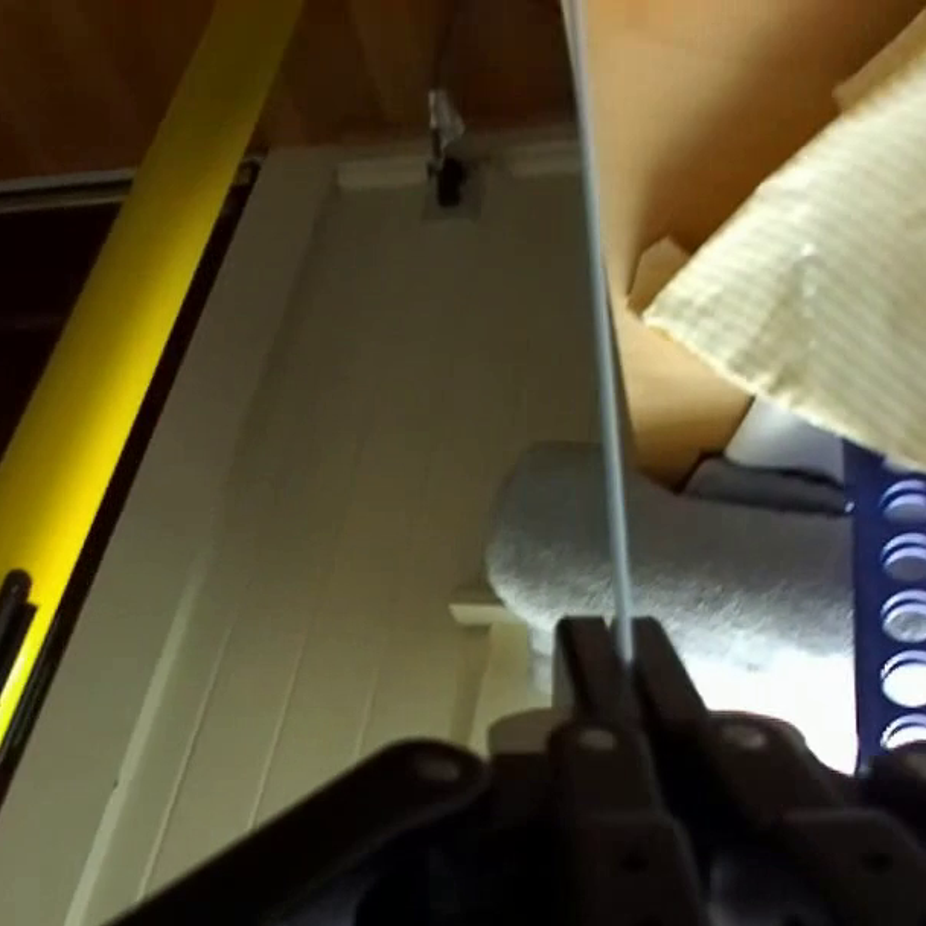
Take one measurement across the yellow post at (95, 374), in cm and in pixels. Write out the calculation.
Physical size ≈ 6.3 cm
Endpoints: (52, 354), (142, 396)
Apparent size = √((142 − 52)² + (396 − 354)²) = 99 px
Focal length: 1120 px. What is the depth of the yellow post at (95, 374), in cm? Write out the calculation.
Distance from the camera = focal length × physical size ÷ apparent size = 1120 × 6.3 ÷ 99 = 71.3 cm
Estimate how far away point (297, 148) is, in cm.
158.4
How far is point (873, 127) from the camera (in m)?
0.468
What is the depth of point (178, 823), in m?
1.045
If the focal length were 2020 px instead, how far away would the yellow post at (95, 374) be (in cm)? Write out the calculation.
Distance from the camera = focal length × physical size ÷ apparent size = 2020 × 6.3 ÷ 99 = 128.5 cm
